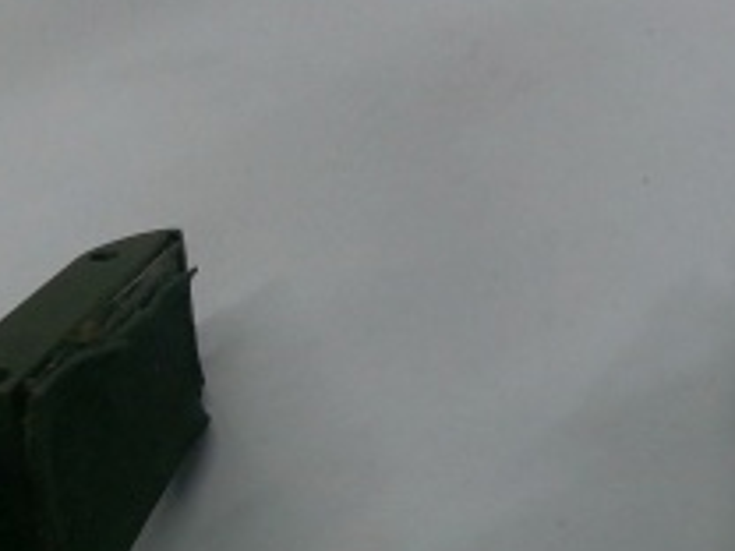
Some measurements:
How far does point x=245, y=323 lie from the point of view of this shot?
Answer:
107mm.
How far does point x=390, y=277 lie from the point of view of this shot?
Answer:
109mm.
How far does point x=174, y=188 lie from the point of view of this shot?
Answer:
118mm.
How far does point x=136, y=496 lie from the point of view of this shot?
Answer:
74mm.
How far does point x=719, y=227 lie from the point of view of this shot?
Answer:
109mm.
